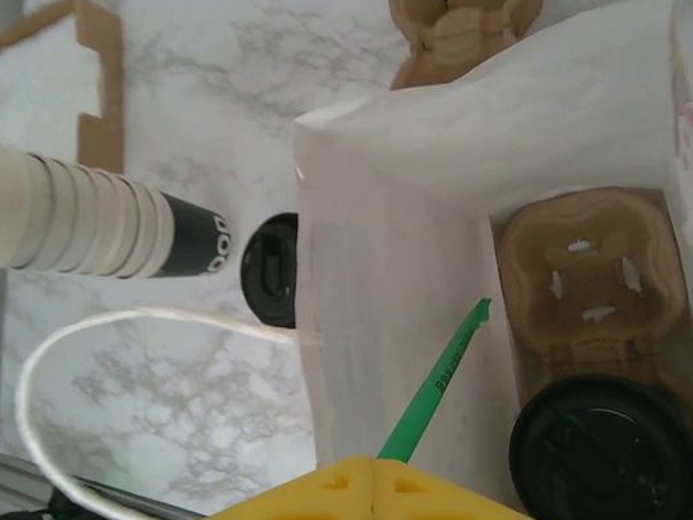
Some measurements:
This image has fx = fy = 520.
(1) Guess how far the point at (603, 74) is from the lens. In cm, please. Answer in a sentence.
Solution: The camera depth at the point at (603, 74) is 15.5cm.
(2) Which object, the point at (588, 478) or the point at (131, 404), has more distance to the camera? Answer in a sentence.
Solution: Between the point at (588, 478) and the point at (131, 404), the greater distance from the camera belongs to the point at (131, 404).
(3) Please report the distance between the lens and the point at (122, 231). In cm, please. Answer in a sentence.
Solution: The point at (122, 231) sits 40.3cm from the camera.
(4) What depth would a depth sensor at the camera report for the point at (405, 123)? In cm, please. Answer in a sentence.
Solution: The point at (405, 123) sits 18.1cm from the camera.
